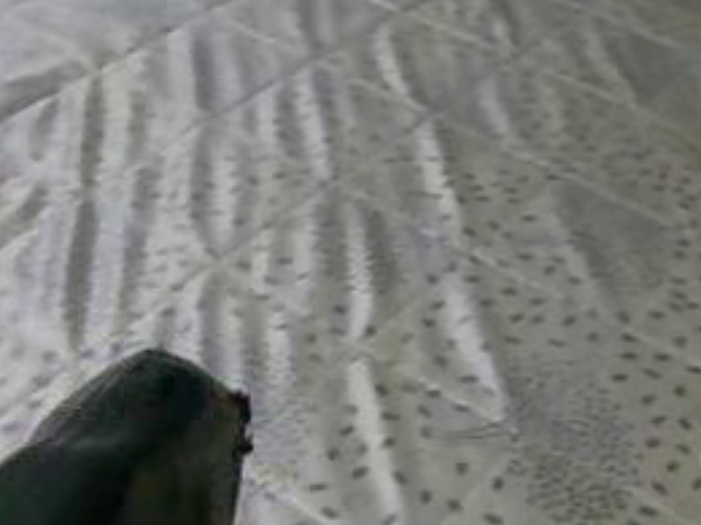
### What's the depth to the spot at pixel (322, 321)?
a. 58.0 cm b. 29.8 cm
a

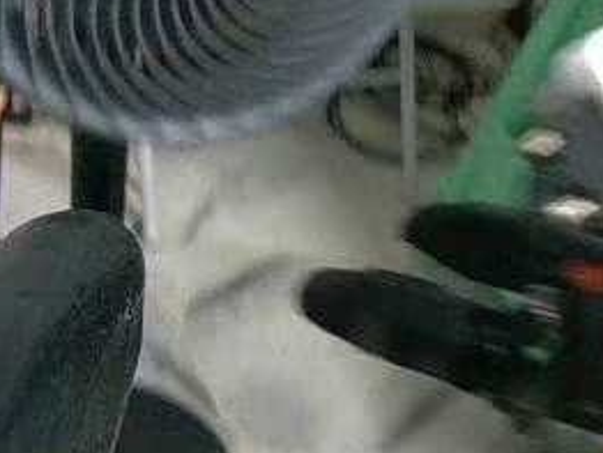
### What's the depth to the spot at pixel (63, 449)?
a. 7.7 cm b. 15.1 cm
a

